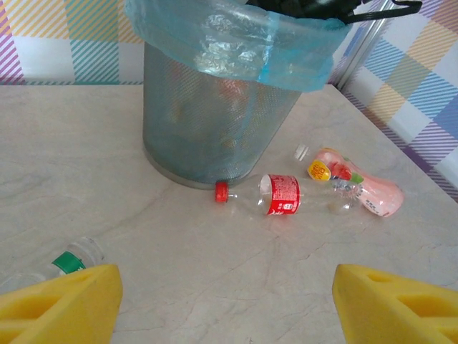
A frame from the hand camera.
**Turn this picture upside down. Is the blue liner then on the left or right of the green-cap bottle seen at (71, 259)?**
left

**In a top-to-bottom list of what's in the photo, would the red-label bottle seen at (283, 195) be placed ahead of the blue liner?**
no

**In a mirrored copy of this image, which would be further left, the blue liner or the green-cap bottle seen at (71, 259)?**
the blue liner

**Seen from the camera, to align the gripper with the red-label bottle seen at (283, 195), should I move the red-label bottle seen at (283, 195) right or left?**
left

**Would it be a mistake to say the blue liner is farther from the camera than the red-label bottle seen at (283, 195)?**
yes

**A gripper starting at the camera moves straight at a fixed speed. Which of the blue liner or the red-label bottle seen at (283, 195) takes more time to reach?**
the red-label bottle

